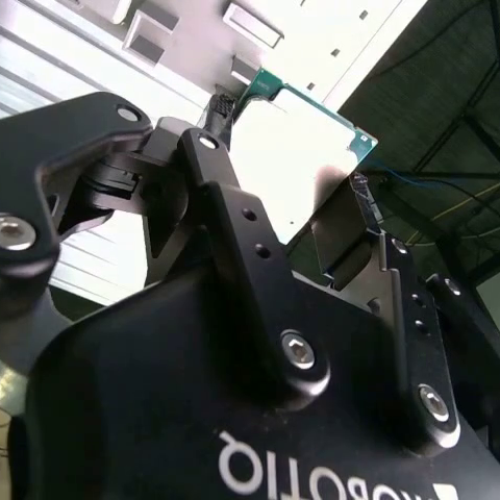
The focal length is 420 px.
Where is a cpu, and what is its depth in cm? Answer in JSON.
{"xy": [304, 135], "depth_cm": 14.7}
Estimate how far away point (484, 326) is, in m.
0.118
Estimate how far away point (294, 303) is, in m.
0.078
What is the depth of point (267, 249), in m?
0.087
